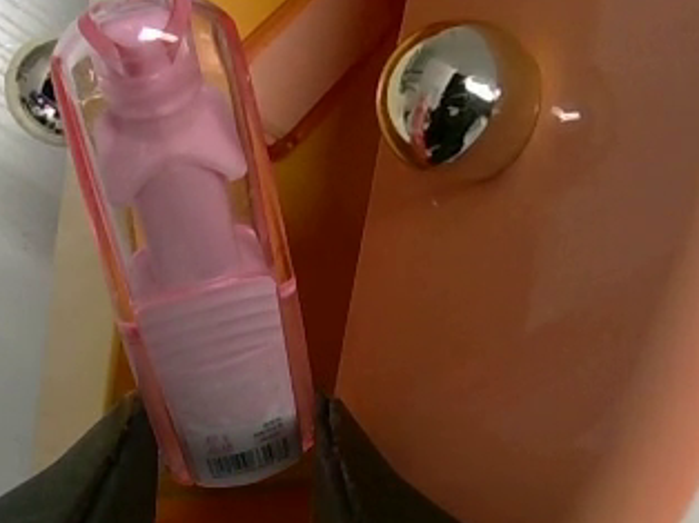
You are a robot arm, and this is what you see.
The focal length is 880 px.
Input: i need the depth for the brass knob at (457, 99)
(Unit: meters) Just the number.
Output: 0.119
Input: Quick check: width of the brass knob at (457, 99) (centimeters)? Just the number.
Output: 2.2
